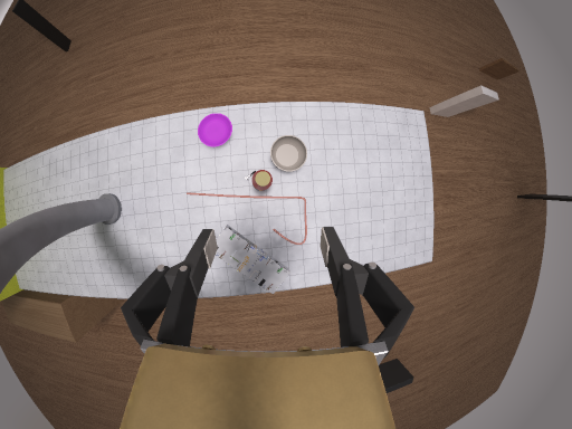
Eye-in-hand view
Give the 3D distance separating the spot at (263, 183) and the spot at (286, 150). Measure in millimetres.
184 millimetres
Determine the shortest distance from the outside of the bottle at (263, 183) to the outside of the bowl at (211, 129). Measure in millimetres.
116 millimetres
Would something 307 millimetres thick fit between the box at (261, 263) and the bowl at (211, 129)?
No
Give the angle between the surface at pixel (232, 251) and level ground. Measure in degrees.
0 deg
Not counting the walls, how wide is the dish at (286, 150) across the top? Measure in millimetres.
88 millimetres
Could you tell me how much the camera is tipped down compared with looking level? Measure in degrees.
81 deg
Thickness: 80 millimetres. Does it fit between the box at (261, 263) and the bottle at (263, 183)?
Yes
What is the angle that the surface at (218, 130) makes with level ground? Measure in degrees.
1 deg
